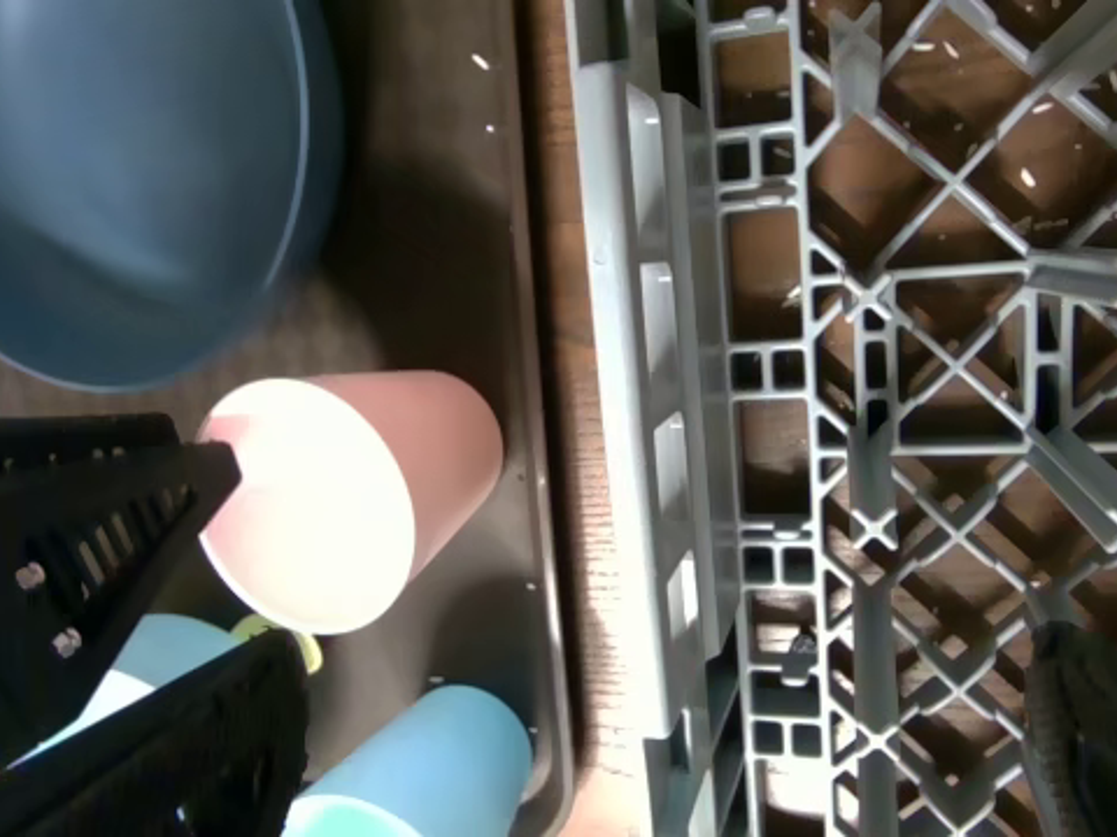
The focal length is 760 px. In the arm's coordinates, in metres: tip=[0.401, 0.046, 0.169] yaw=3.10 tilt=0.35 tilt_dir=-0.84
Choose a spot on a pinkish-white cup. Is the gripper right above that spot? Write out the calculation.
Pinkish-white cup: pixel (366, 449)
Where the gripper would land: (776, 429)
Gap right in the image ≈ -0.104 m
Gap up in the image ≈ 0.004 m
Image right, in the arm's axes = (cos(yaw), sin(yaw)) = (cos(3.10), sin(3.10)) = (-0.999, 0.042)
Image up, in the arm's axes = (-sin(yaw), cos(yaw)) = (-0.042, -0.999)
Move = gap right * image right + gap up * image up = -0.104 * (-0.999, 0.042) + 0.004 * (-0.042, -0.999) = (0.104, -0.008) m
Goal = tip + move = (0.401, 0.046) + (0.104, -0.008) = (0.505, 0.038) m
Length of the move = sqrt(0.104^2 + (-0.008)^2) = 0.104 m
Lined up (within 0.02 m)? 0.104 >= 0.02, so no
